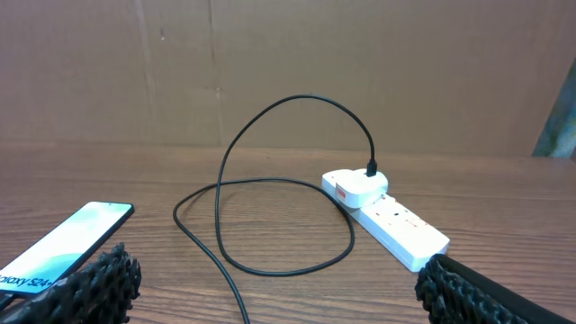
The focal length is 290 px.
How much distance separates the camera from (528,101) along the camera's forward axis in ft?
1.841

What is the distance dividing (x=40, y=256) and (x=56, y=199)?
0.151m

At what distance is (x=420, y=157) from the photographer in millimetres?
597

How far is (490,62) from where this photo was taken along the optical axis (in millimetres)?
537

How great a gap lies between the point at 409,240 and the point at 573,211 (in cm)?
29.6

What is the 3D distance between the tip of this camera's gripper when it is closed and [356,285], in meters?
0.249

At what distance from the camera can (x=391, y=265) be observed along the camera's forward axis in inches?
13.25

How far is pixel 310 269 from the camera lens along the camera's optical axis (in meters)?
0.328

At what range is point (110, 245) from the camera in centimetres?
36.1

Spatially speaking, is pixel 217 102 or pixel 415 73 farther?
pixel 217 102

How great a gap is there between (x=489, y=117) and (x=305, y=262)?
0.498 meters

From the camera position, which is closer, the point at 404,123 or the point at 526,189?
the point at 526,189

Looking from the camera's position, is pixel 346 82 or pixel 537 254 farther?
pixel 346 82

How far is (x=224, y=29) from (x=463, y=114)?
497 millimetres

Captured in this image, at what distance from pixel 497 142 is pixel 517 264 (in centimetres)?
35.1

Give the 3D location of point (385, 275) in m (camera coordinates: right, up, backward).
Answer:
(0.111, -0.127, -0.322)

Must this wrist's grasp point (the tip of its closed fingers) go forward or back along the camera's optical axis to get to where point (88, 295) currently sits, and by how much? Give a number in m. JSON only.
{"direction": "back", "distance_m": 0.024}

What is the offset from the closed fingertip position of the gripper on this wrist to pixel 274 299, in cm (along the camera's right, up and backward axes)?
(-1.1, -10.5, -20.0)

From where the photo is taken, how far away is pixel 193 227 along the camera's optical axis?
1.297 ft

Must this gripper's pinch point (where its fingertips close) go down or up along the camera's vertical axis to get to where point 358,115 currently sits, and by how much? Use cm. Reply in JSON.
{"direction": "up", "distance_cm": 12.8}

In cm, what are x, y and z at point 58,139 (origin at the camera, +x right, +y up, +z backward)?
(-52.7, 5.1, -67.1)

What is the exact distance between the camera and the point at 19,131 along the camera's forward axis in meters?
0.670

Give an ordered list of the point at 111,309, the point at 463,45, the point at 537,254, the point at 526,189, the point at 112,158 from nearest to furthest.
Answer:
the point at 111,309 < the point at 537,254 < the point at 526,189 < the point at 463,45 < the point at 112,158

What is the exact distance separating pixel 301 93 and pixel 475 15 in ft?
1.094

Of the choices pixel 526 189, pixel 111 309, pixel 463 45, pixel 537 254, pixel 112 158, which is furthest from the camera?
pixel 112 158

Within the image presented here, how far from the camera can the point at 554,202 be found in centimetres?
45.2

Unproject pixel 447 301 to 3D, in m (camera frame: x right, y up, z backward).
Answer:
(0.047, -0.041, -0.084)
